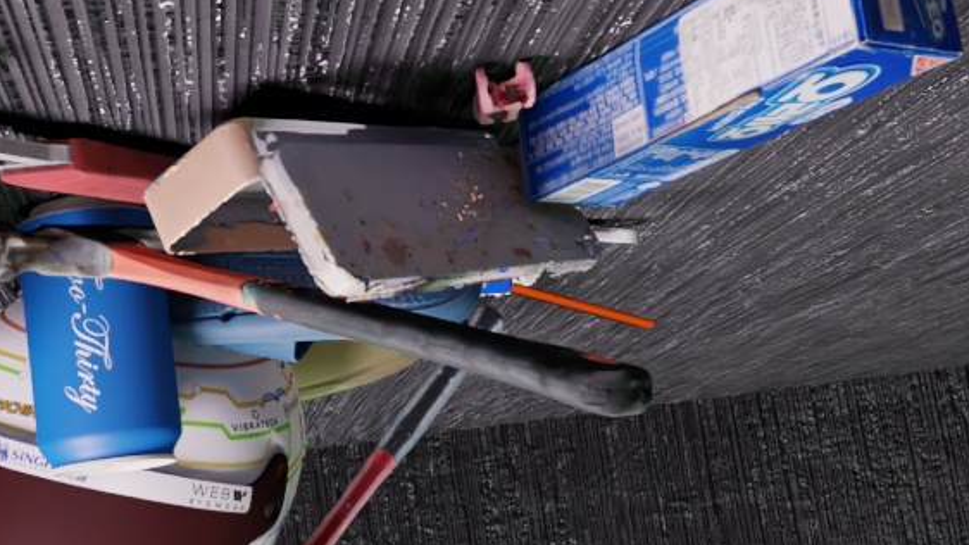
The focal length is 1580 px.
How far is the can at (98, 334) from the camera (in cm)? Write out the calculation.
Edge pixels: (80, 197), (114, 470)
Physical size ≈ 15.1 cm
Apparent size = sqrt((114 - 80)^2 + (470 - 197)^2) = 275 px
Distance from the camera = focal length * physical size / apparent size = 1580 * 15.1 / 275 = 86.8 cm
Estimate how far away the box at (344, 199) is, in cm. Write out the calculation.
Edge pixels: (145, 199), (589, 225)
Physical size ≈ 21.5 cm
Apparent size = sqrt((589 - 145)^2 + (225 - 199)^2) = 445 px
Distance from the camera = focal length * physical size / apparent size = 1580 * 21.5 / 445 = 76.3 cm
